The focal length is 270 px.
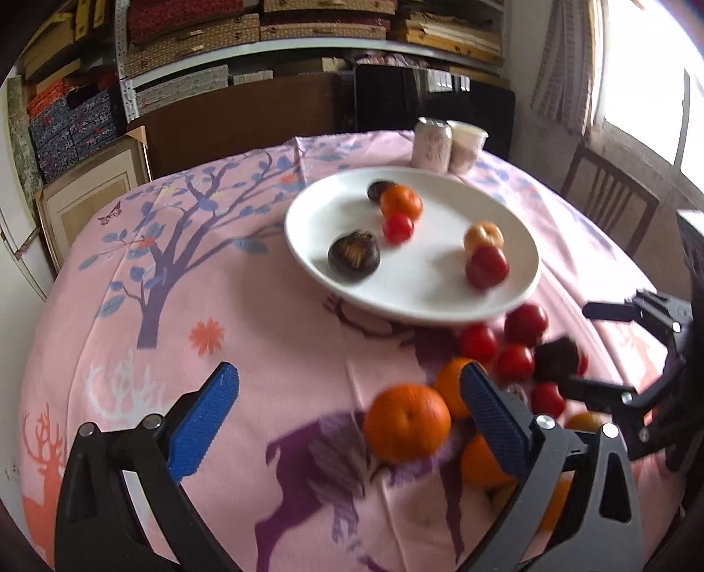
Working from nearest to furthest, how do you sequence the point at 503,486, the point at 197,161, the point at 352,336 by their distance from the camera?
the point at 503,486 → the point at 352,336 → the point at 197,161

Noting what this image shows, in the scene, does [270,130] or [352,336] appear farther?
[270,130]

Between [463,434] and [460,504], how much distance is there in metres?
0.048

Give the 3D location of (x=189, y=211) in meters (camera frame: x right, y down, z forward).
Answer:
(-0.221, -0.109, 0.321)

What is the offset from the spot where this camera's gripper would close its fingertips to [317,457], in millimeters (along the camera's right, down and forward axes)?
(-18, 64, 7)

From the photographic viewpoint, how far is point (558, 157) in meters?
1.015

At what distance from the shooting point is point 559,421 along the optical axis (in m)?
0.138

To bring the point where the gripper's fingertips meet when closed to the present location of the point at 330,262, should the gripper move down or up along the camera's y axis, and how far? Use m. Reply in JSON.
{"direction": "up", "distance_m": 0.057}

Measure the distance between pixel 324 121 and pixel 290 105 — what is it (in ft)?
0.522

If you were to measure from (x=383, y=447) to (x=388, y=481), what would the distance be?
0.105 feet

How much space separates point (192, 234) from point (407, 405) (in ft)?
0.976

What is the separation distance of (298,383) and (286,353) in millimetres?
25

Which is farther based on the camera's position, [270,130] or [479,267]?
[270,130]

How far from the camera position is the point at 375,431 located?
0.125 metres

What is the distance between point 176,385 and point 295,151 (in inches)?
17.24

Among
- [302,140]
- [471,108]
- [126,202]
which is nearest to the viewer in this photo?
[126,202]

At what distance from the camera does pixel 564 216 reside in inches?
12.80

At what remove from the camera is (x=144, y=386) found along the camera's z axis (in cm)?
15.6

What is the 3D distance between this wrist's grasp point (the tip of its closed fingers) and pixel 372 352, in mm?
59

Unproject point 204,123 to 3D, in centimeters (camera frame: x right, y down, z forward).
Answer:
(-55.2, -64.1, 78.9)

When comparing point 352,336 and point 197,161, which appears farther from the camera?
point 197,161

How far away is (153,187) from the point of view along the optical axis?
0.386 metres

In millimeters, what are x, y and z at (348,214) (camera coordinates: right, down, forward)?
(0, -84, 295)

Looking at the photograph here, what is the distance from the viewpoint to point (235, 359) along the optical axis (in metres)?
0.180

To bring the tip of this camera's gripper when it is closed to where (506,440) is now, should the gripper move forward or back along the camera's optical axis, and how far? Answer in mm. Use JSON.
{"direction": "back", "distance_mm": 66}

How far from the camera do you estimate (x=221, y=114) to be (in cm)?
79.5

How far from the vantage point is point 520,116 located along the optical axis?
1.097 meters
